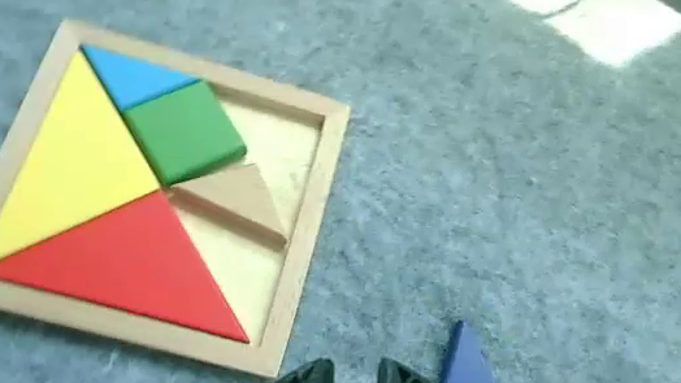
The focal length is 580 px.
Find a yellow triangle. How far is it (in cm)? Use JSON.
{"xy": [86, 168], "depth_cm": 21.8}
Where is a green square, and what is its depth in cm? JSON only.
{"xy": [183, 130], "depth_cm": 22.9}
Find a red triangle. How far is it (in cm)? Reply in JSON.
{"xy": [131, 260], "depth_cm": 21.2}
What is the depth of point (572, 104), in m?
0.279
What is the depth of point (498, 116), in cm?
26.9
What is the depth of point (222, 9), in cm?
25.7
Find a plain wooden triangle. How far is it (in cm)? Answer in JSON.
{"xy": [233, 194], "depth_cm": 23.0}
